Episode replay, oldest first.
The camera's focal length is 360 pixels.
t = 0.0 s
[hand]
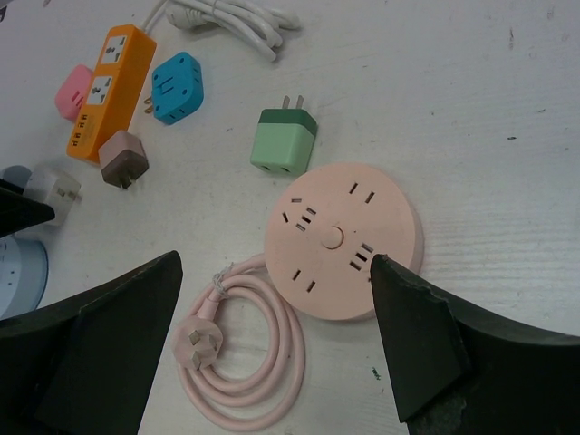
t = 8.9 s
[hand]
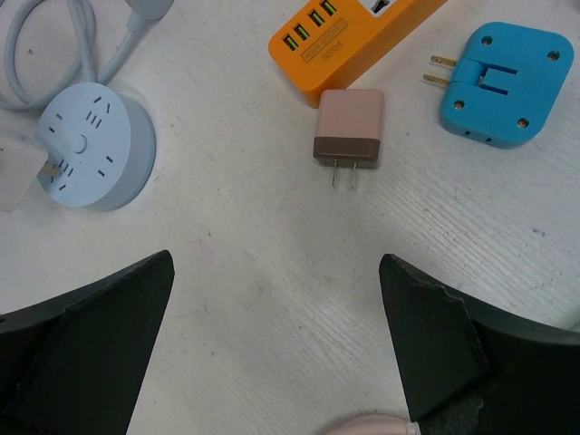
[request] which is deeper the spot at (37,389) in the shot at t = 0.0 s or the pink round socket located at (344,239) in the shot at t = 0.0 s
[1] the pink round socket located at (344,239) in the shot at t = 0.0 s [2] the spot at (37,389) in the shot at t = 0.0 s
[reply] [1] the pink round socket located at (344,239) in the shot at t = 0.0 s
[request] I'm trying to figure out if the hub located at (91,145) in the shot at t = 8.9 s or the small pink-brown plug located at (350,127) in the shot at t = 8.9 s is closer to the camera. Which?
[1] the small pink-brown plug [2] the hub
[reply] [1] the small pink-brown plug
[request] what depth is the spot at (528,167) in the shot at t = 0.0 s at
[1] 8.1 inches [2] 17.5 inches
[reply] [1] 8.1 inches
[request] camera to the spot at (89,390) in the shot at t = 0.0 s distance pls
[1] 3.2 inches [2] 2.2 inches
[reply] [1] 3.2 inches
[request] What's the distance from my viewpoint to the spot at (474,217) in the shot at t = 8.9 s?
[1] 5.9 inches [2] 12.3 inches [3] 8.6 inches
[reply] [3] 8.6 inches
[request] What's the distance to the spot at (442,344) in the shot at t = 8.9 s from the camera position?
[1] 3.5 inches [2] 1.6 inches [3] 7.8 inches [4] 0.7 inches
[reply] [1] 3.5 inches
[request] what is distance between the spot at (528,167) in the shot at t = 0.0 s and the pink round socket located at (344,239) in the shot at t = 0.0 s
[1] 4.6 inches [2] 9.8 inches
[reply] [1] 4.6 inches
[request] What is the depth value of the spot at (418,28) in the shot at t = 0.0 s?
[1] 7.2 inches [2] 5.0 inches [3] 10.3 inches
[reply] [3] 10.3 inches
